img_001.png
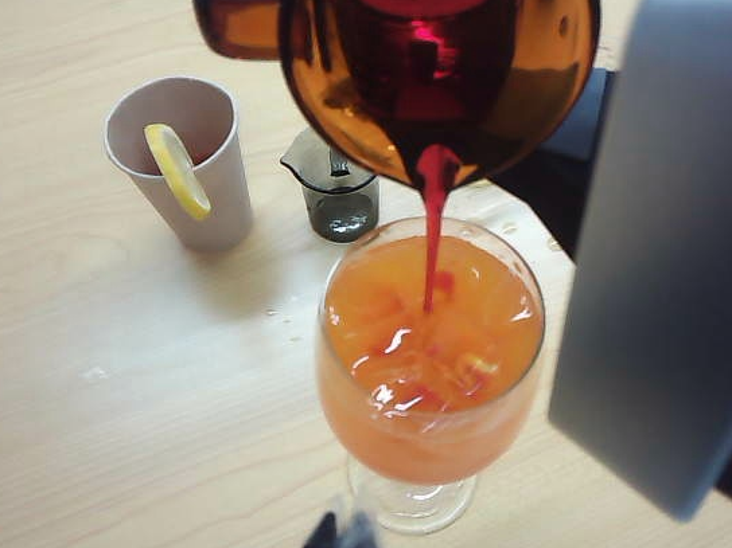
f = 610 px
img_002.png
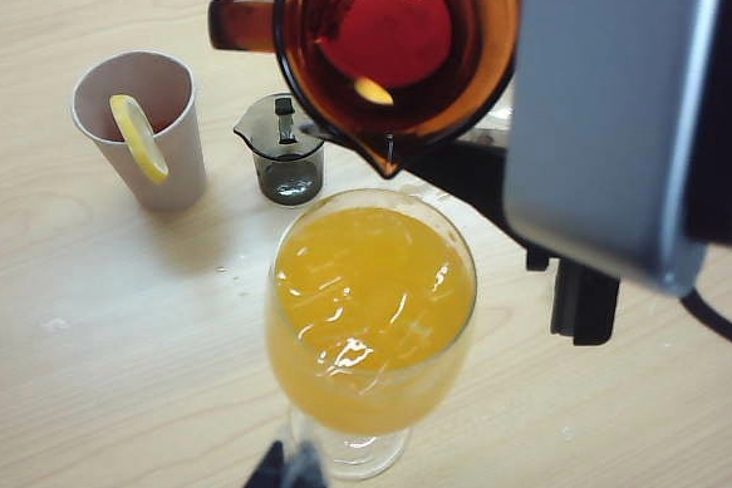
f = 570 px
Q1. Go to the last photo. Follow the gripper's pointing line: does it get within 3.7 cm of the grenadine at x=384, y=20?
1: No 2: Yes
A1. 1

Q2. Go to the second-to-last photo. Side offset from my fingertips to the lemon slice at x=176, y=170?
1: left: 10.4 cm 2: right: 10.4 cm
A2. 1

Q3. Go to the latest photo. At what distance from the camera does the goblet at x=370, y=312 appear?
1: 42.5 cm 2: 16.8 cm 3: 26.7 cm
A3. 2

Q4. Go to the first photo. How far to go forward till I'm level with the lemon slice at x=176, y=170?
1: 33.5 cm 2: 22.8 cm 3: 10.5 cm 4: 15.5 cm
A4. 2

